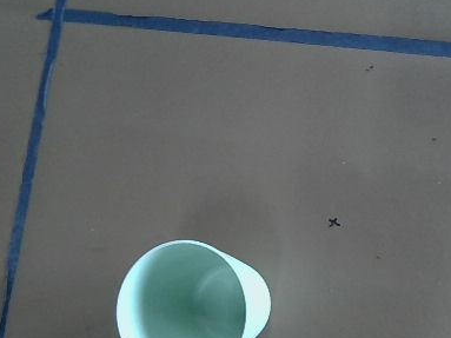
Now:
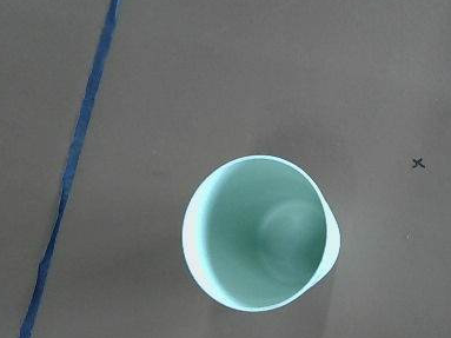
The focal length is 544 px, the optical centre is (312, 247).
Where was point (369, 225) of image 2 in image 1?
[295, 282]
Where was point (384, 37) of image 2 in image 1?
[292, 110]
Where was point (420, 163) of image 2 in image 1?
[336, 221]
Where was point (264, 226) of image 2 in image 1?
[200, 291]
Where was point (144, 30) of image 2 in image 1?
[72, 117]
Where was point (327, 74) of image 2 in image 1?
[245, 147]
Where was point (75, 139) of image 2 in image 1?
[17, 224]
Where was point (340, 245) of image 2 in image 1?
[271, 303]
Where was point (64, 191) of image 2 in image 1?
[10, 273]
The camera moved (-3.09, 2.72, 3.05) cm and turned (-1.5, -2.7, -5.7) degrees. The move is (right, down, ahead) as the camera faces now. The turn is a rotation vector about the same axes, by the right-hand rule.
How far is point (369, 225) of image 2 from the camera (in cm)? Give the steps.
Same point in image 1: (295, 282)
Lens distortion: small
Corrected for the turn = (295, 282) rotated by (1.5, 2.7, 5.7) degrees = (318, 267)
Shift in x = 318 - 369 = -51 px
Pixels from centre = 318 - 312 = 6 px
Depth = (focal length × move right - pixels from centre × move ahead) / shift = (544 × (-3.09) - 6 × 3.05) / (-51) = (-1680.96 - 18.3) / (-51) = -1699.26 / (-51) = 33.3 cm
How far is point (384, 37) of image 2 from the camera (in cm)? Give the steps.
Same point in image 1: (292, 110)
Lens distortion: small
Corrected for the turn = (292, 110) rotated by (1.5, 2.7, 5.7) degrees = (332, 95)
Shift in y = 95 - 37 = 58 px
Pixels from centre = 95 - 247 = -152 px
Depth = (focal length × move down - pixels from centre × move ahead) / shift = (544 × 2.72 - (-152) × 3.05) / 58 = (1479.68 - (-463.6)) / 58 = 1943.28 / 58 = 33.5 cm
